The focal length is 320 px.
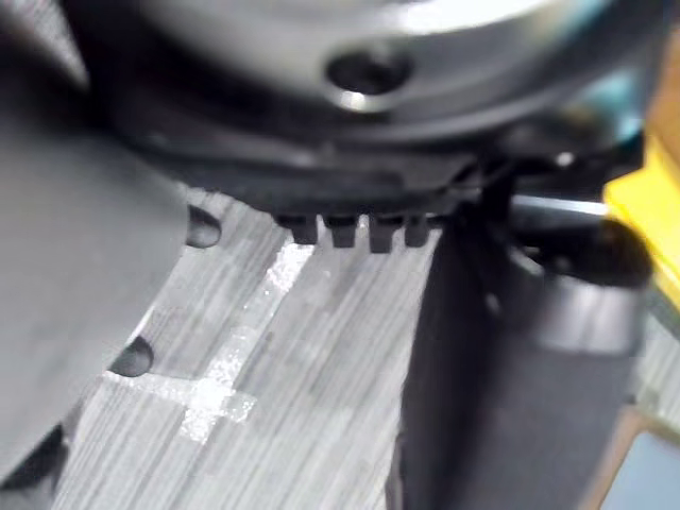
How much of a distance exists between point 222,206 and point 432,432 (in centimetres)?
57.3

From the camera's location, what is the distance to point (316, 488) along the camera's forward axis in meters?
0.675

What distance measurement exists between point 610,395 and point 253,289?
1.936ft

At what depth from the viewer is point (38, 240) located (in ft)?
0.245

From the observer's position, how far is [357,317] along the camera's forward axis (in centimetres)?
66.0

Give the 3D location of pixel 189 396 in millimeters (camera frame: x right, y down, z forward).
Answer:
(-297, 225, 575)

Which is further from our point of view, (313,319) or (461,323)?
(313,319)

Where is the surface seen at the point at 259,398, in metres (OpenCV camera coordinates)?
(-0.183, 0.246, 0.617)

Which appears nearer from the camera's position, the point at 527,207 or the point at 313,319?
the point at 527,207

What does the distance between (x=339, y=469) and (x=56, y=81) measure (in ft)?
2.552

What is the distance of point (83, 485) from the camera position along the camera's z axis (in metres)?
0.530

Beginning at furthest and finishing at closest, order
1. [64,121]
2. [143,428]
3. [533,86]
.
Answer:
[143,428] > [64,121] > [533,86]

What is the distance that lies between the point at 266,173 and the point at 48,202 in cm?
5.8

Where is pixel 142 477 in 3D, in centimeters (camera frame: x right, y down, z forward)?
(-37.6, 36.5, 56.2)

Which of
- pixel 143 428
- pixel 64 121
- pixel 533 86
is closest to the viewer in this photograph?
pixel 533 86

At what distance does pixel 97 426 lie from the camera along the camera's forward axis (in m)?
0.531

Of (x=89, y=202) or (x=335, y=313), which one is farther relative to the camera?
(x=335, y=313)

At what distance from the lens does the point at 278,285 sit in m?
0.602

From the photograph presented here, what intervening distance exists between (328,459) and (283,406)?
0.165 m

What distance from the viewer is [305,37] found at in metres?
0.038

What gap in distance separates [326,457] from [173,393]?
335 mm

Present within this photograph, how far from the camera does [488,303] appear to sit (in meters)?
0.048

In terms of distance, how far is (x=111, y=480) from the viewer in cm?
54.4
